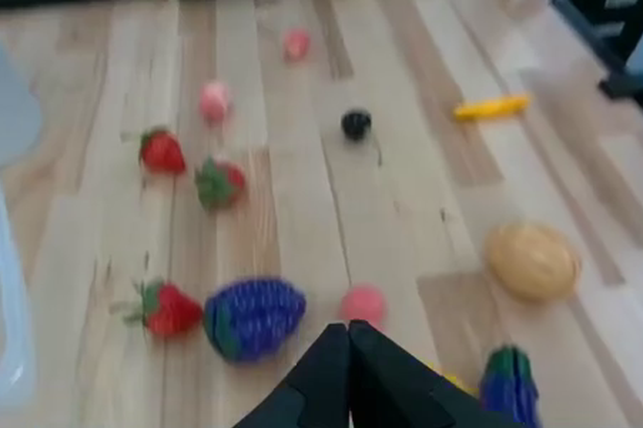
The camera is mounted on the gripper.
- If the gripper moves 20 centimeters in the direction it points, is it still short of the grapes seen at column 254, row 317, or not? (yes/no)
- no
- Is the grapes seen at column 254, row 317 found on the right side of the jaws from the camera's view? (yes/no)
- no
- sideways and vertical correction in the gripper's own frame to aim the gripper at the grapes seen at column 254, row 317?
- left 3.6 centimeters, then down 5.7 centimeters
